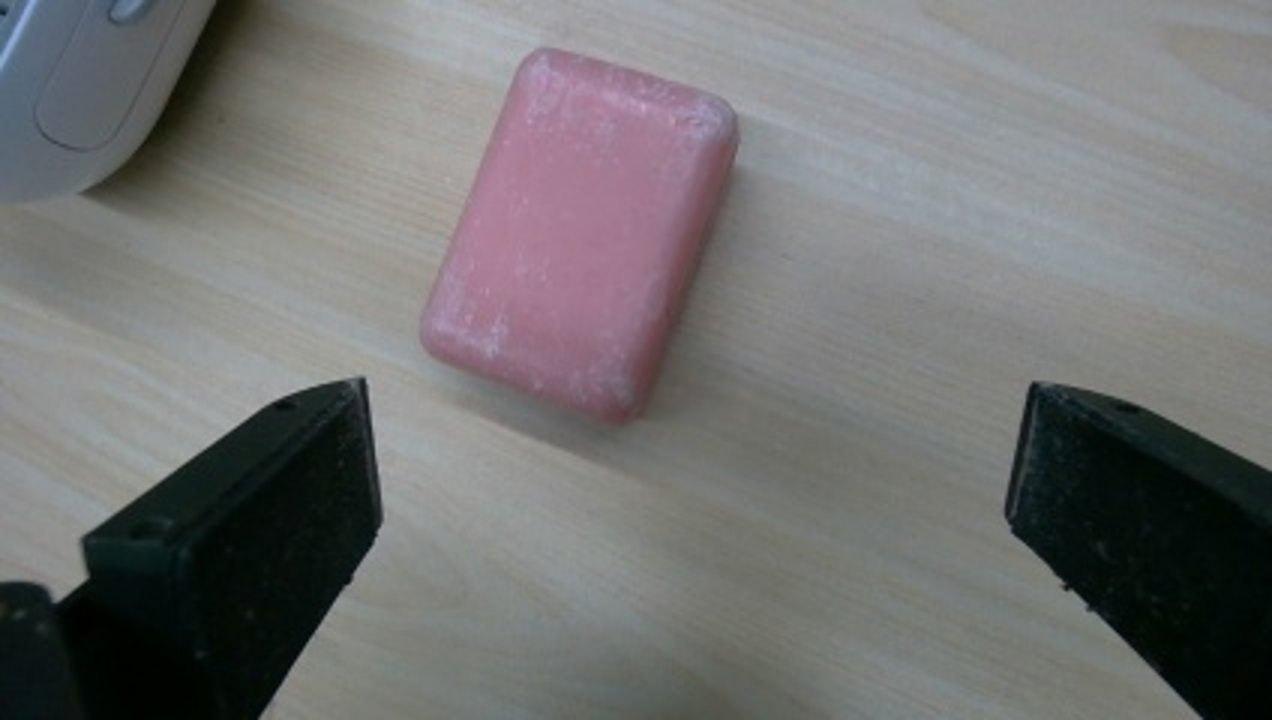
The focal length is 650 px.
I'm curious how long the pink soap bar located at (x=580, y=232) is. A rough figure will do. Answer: ~74 millimetres.
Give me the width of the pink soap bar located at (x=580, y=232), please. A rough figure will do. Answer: ~52 millimetres.
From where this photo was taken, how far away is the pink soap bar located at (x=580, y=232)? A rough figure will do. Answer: ~141 millimetres.
